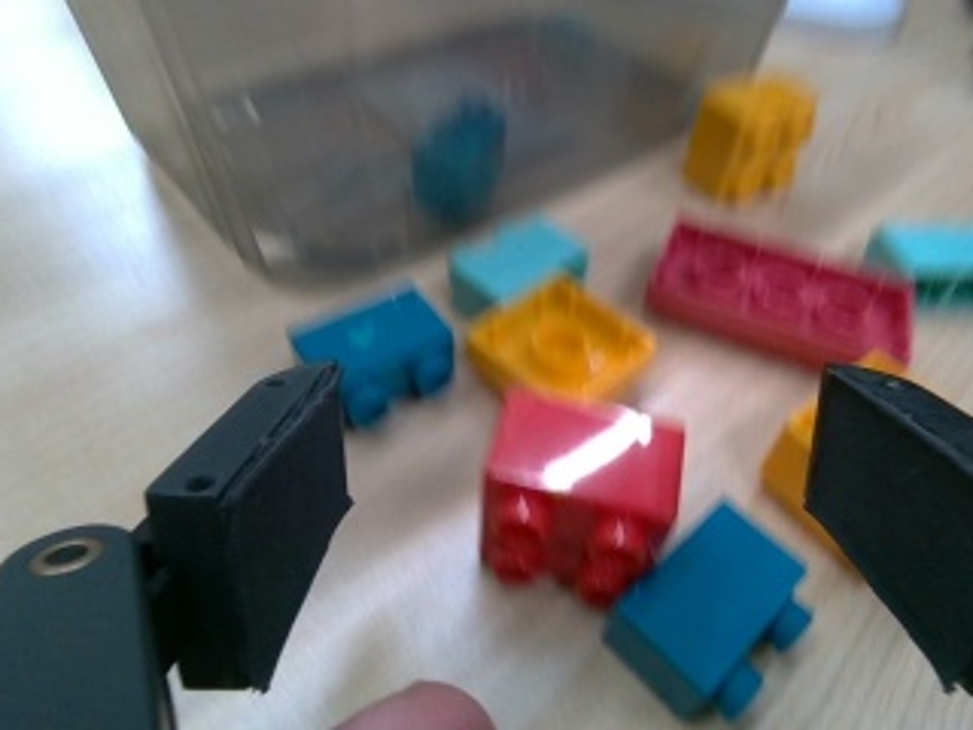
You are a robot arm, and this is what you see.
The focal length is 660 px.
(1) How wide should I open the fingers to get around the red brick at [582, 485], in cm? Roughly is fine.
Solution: 3 cm
